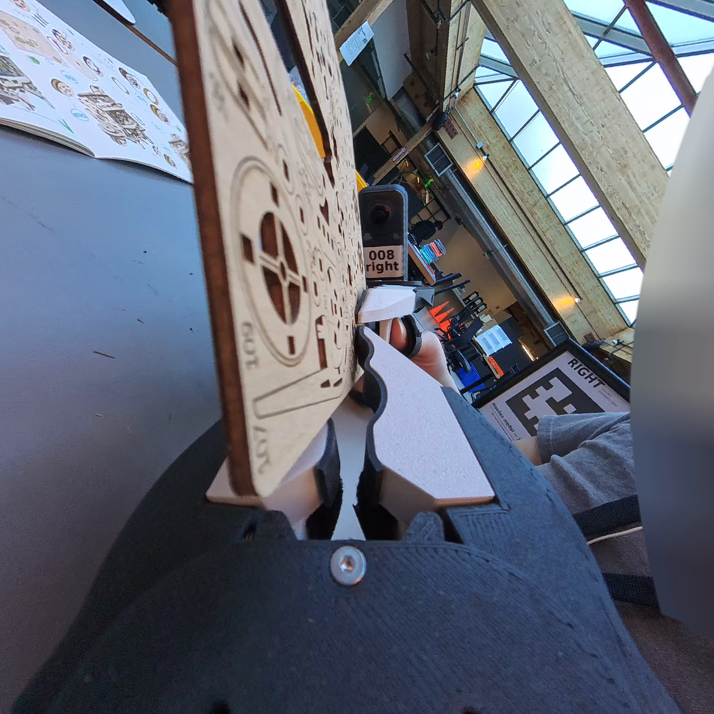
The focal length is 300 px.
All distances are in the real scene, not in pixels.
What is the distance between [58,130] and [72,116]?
0.117ft

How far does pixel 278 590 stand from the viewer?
1.86 inches

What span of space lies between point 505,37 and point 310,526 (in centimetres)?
501.7

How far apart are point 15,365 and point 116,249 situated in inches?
3.27

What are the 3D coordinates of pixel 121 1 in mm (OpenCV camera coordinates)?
(-278, -420, 354)

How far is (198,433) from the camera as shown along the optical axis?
13.4cm

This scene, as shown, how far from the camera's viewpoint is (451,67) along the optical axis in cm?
499.4

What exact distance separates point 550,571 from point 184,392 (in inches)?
5.72

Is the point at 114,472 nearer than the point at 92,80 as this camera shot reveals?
Yes

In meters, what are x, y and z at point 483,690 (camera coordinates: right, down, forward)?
(0.016, 0.043, 0.038)

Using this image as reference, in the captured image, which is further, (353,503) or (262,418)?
(353,503)

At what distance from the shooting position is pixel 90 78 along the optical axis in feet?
0.692

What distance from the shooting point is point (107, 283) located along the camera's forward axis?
14.0cm

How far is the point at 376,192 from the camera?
25.7 centimetres

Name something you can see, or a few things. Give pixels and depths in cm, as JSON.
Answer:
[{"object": "laser-cut sheet", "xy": [278, 239], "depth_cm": 5.2}, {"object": "instruction booklet", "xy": [77, 100], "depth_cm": 18.7}, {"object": "grey table", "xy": [96, 309], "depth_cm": 12.8}]

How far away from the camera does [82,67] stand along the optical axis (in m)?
0.210

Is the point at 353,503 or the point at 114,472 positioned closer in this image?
the point at 114,472

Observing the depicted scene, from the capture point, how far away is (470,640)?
42 millimetres
